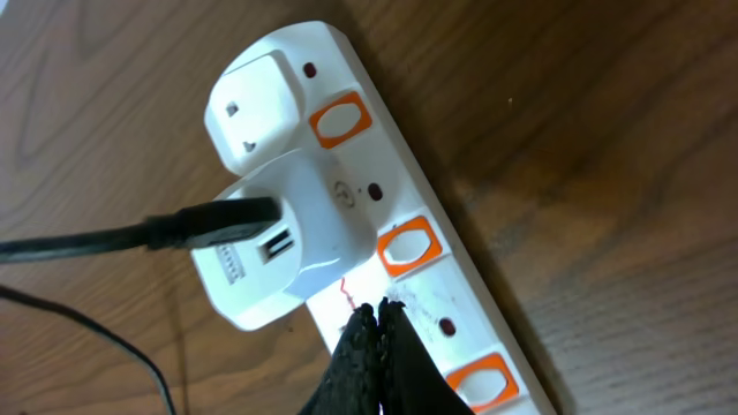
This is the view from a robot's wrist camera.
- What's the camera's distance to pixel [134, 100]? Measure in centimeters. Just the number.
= 23.8
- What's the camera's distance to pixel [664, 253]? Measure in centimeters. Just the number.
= 11.9
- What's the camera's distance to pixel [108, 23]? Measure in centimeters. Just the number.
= 24.2
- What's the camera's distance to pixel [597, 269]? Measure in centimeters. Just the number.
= 12.8
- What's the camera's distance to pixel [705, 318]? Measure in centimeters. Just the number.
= 11.6
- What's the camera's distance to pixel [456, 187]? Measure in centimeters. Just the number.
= 14.8
